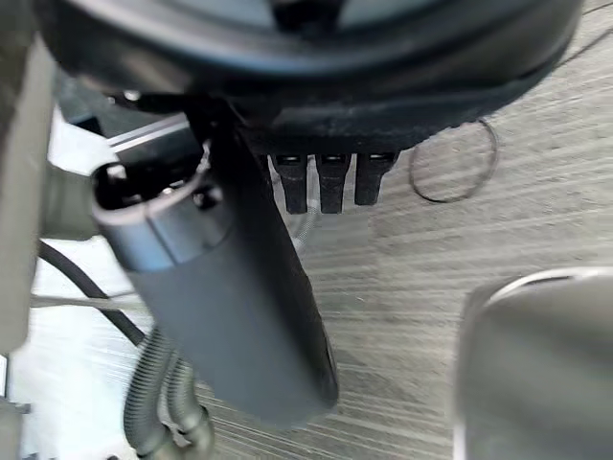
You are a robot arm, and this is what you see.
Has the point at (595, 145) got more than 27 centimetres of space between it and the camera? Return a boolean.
true
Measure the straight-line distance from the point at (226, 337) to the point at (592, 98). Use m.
Looks like 0.746 metres.
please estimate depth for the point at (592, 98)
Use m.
It's 0.510 metres away.
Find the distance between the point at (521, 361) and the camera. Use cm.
16.5 centimetres, roughly.
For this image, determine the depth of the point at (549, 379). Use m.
The depth is 0.157 metres.
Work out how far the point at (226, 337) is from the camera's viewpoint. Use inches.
2.4 inches.
